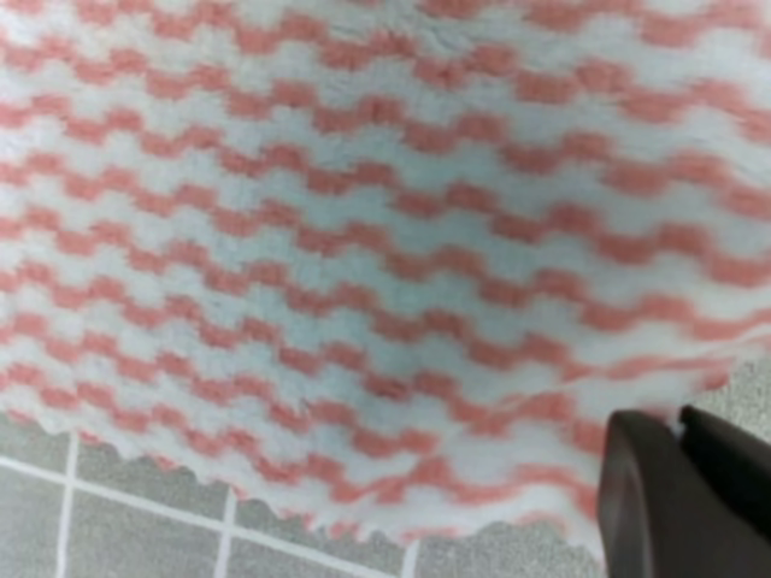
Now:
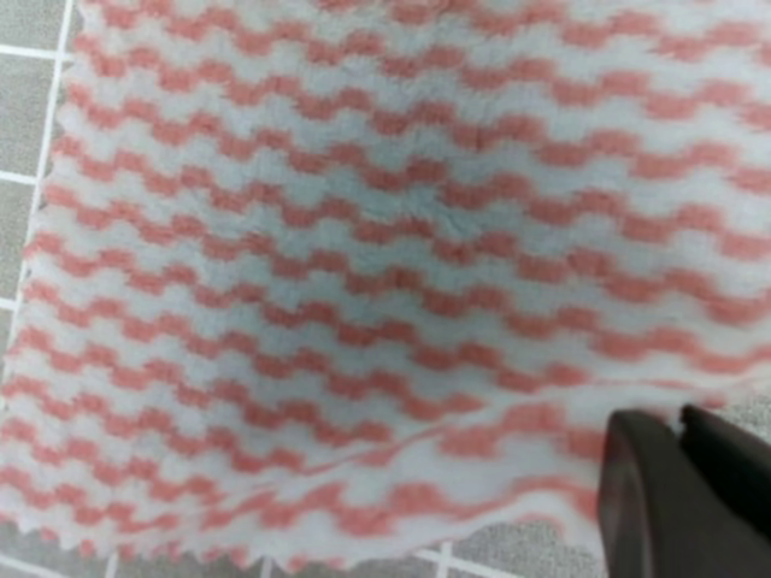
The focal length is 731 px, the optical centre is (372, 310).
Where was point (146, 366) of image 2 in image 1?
[93, 229]
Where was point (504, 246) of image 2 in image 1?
[499, 62]
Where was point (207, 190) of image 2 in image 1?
[149, 16]
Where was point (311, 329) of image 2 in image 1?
[276, 177]
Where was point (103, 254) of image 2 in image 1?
[35, 101]
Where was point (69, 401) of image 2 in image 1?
[12, 273]
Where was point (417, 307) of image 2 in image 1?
[398, 144]
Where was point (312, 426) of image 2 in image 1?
[283, 289]
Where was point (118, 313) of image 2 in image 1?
[58, 169]
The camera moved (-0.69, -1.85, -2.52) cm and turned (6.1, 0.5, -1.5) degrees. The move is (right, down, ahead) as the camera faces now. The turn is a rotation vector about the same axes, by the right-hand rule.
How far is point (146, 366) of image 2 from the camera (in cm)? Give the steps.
Match in image 1: (93, 229)
Lens distortion: small
Without the rotation = (93, 229) rotated by (-6.1, -0.5, 1.5) degrees = (89, 300)
Parallax in y = 300 - 366 = -66 px
Pixels from centre = 300 - 310 = -10 px
Depth = (focal length × move down - pixels from centre × move ahead) / parallax = (731 × (-1.85) - (-10) × (-2.52)) / (-66) = (-1352.35 - 25.2) / (-66) = -1377.55 / (-66) = 20.9 cm
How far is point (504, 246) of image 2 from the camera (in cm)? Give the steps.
Match in image 1: (499, 62)
Lens distortion: small
Without the rotation = (499, 62) rotated by (-6.1, -0.5, 1.5) degrees = (494, 150)
Parallax in y = 150 - 246 = -96 px
Pixels from centre = 150 - 310 = -160 px
Depth = (focal length × move down - pixels from centre × move ahead) / parallax = (731 × (-1.85) - (-160) × (-2.52)) / (-96) = (-1352.35 - 403.2) / (-96) = -1755.55 / (-96) = 18.3 cm
